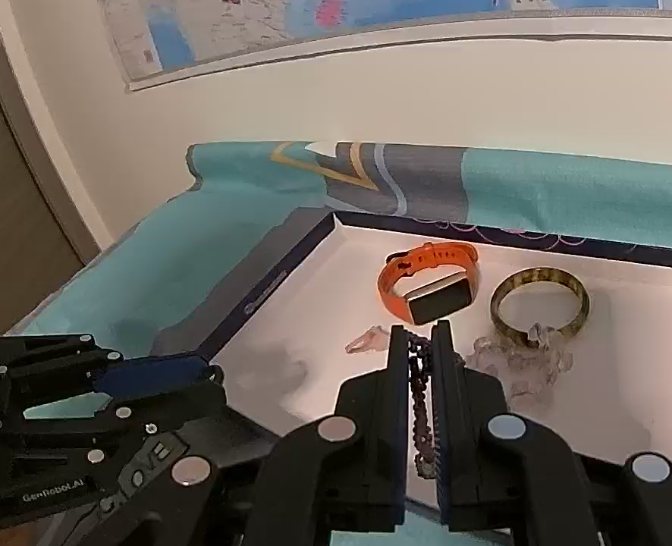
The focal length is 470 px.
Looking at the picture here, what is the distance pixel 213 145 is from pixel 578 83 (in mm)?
477

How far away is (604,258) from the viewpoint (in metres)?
0.25

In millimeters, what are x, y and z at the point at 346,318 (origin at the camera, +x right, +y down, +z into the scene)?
(7, 32, 325)

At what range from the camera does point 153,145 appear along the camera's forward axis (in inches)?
30.86

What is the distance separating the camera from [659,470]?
58 millimetres

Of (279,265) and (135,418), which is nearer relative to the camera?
(135,418)

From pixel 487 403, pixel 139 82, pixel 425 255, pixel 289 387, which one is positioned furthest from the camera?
pixel 139 82

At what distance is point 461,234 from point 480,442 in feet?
0.83

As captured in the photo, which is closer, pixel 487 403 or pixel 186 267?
pixel 487 403

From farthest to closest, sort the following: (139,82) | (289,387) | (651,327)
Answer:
1. (139,82)
2. (289,387)
3. (651,327)

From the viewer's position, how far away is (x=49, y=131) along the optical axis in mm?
1204

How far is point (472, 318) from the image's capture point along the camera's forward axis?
284 millimetres

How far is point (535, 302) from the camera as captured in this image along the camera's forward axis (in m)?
0.27

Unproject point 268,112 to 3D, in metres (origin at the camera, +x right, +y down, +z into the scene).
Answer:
(-0.083, -0.184, 0.517)

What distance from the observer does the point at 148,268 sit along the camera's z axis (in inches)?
19.03

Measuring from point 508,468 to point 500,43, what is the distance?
31.6 centimetres

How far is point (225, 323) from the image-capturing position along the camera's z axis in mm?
321

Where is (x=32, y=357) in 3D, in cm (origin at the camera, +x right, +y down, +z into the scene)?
(-15.8, 4.7, 20.1)

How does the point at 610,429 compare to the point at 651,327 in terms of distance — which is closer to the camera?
the point at 610,429

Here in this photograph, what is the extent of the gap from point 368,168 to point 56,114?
117.2cm

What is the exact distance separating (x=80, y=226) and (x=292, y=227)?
4.070ft

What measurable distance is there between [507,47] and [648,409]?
0.26 meters

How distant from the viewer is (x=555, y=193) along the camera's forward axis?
12.63 inches
